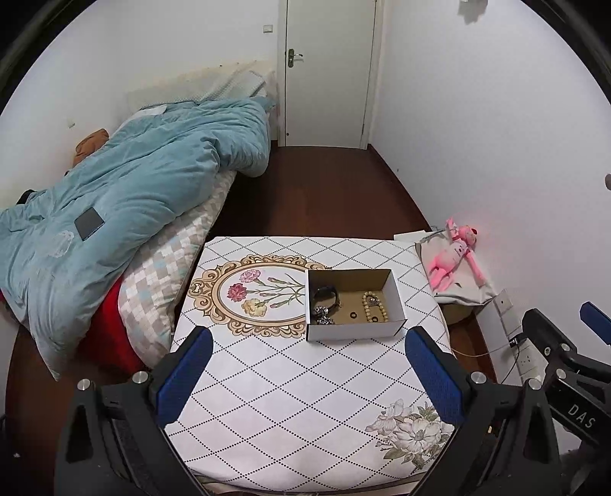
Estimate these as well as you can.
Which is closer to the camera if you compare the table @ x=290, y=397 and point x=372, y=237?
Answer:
The table @ x=290, y=397.
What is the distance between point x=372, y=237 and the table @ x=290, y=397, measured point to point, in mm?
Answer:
1082 millimeters.
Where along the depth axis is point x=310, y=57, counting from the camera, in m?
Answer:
1.50 meters.
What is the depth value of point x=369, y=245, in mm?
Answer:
599 millimeters.
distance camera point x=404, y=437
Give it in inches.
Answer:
11 inches.
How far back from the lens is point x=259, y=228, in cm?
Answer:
129 centimeters.
